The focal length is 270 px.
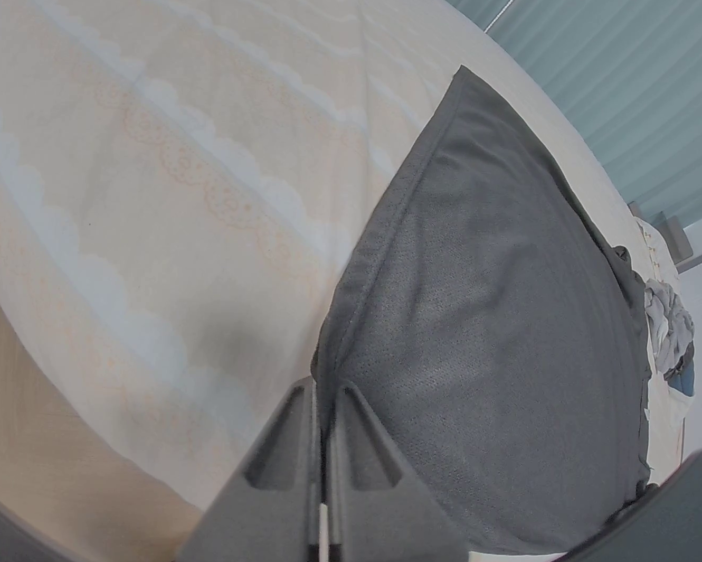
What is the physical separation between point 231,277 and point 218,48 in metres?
0.15

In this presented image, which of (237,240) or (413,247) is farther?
(413,247)

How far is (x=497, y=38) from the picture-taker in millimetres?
978

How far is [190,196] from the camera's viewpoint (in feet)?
0.31

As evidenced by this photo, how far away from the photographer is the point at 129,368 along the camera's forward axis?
7.4 centimetres

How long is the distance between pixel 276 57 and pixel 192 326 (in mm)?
174

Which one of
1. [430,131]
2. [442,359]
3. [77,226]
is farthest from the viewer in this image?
[430,131]

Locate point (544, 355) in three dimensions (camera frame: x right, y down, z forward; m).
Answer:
(0.134, 0.054, 0.170)

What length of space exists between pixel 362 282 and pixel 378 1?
475 millimetres

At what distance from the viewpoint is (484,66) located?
0.41m

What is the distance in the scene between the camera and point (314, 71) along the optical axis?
0.15m

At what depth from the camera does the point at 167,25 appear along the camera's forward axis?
10.7 centimetres

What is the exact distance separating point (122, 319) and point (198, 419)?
0.04 meters

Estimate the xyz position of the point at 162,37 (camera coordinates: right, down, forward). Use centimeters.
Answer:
(-11.4, -14.8, 10.3)

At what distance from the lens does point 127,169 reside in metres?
0.08

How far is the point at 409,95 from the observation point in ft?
0.66

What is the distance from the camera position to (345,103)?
0.510ft

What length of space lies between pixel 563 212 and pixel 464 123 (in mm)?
180

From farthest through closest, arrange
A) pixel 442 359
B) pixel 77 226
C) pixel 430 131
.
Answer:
pixel 430 131
pixel 442 359
pixel 77 226

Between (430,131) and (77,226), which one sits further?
(430,131)

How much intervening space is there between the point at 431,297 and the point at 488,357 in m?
0.05

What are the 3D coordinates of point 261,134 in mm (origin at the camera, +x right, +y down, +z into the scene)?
(-44, -72, 118)
